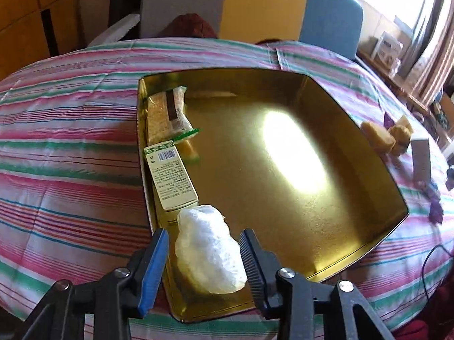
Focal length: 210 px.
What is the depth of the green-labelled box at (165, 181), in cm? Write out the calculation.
Actual span ~ 3.1 cm
Edge pixels: (154, 186), (187, 173)
Span in pixels = sqrt((187 - 154)**2 + (186 - 173)**2) = 35 px
Distance = focal length * actual span / span in pixels = 210 * 3.1 / 35 = 18.6 cm
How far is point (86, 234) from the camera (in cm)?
17.7
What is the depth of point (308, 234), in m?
0.19
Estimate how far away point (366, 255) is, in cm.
17.9
